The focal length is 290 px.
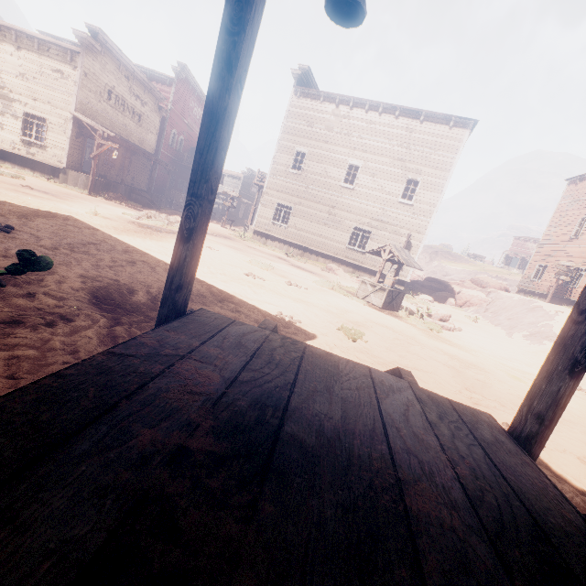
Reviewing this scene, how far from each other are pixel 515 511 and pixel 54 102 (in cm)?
2418

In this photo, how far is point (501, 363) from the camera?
846cm

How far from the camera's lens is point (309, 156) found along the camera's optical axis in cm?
2083

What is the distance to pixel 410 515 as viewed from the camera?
86 cm

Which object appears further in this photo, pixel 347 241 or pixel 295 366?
pixel 347 241

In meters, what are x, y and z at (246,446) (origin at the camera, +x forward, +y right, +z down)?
(0.92, -0.14, 0.48)

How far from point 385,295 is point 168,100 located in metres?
28.3

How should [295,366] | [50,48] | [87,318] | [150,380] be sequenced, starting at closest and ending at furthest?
1. [150,380]
2. [295,366]
3. [87,318]
4. [50,48]

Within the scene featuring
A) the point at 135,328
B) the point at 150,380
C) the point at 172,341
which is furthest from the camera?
the point at 135,328

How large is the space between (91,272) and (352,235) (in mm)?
18070

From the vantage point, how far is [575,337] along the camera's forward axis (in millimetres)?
1498

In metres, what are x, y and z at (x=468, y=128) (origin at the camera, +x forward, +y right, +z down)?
(17.67, 10.58, -9.91)

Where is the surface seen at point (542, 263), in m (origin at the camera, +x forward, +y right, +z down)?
(25.80, 21.97, -2.62)

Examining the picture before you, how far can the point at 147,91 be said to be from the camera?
75.2ft

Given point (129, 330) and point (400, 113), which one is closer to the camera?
point (129, 330)

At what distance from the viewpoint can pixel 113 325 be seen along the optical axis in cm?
289

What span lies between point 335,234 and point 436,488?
20.5 metres

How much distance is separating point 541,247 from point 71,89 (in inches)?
1464

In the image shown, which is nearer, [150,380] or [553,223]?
[150,380]

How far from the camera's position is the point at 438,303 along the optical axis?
21531 millimetres

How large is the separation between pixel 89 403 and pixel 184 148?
37692 millimetres

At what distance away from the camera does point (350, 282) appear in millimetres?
16125

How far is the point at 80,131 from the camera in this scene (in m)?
17.6
